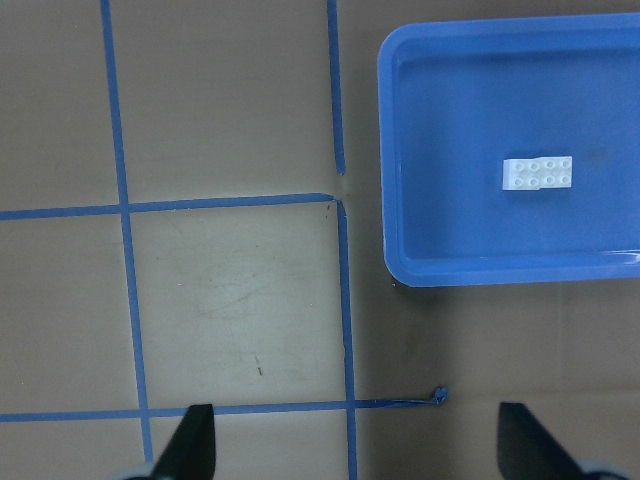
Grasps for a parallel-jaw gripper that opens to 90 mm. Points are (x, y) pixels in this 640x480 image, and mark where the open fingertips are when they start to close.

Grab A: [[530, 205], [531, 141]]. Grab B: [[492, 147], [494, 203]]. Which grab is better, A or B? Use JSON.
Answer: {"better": "A", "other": "slips"}

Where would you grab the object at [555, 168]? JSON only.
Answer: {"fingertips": [[533, 148], [534, 198]]}

